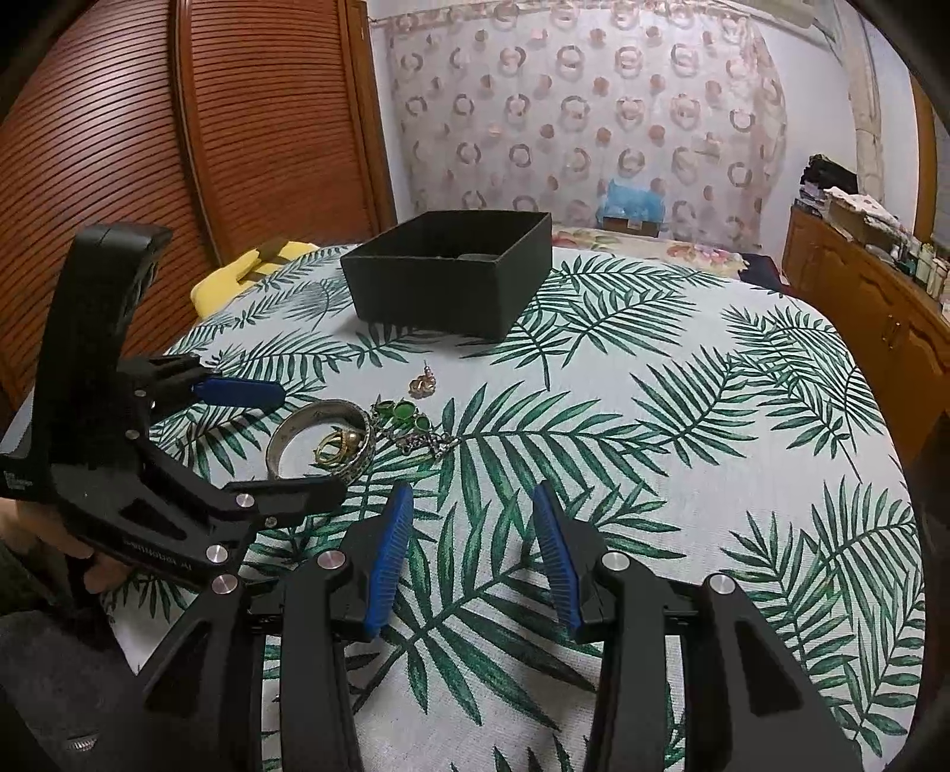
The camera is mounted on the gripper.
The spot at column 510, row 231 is 4 centimeters above the table.
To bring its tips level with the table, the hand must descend 2 centimeters.
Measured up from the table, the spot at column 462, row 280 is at 4 centimeters.
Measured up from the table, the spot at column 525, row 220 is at 5 centimeters.
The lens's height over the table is 13 centimeters.
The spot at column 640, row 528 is 0 centimeters above the table.
